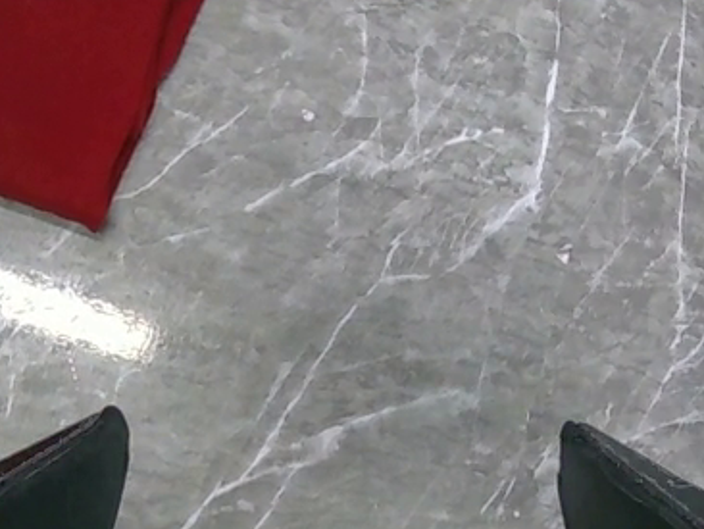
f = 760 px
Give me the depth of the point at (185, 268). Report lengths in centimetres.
39.5 cm
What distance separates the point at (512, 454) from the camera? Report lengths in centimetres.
42.9 cm
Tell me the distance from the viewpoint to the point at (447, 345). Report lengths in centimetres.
43.1 cm
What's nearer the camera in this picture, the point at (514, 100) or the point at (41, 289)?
the point at (41, 289)
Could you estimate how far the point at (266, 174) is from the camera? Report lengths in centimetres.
41.9 cm
